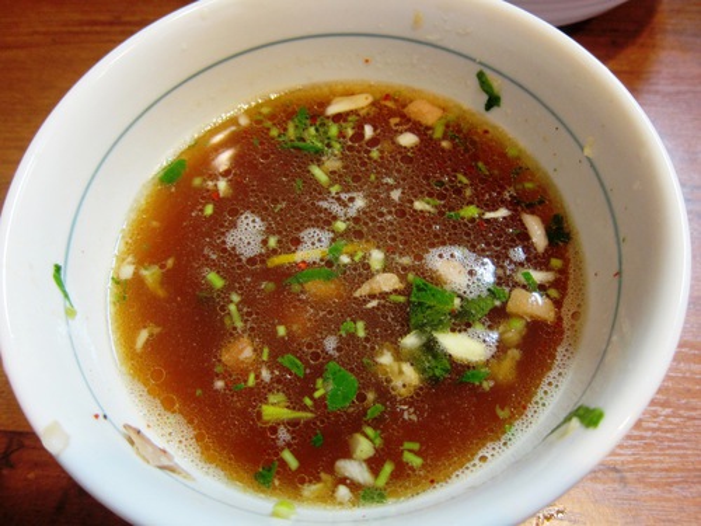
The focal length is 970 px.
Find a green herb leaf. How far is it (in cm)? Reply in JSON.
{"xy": [311, 275], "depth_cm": 26.6}
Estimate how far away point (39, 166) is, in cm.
23.4
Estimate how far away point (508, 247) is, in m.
0.27
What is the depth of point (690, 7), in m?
0.33
